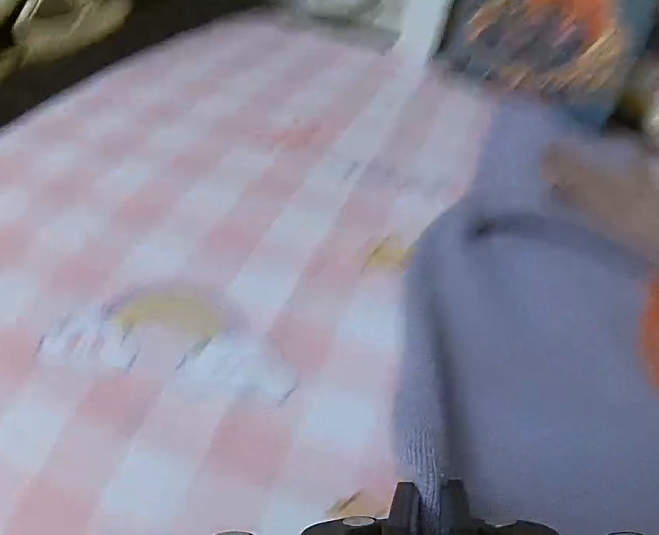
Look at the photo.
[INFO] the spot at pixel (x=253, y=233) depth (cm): 28.3
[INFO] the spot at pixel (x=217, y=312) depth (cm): 23.9
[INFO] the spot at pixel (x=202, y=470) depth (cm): 18.2
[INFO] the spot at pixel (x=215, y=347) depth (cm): 22.5
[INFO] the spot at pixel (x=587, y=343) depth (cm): 23.7
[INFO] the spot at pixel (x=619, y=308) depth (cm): 26.1
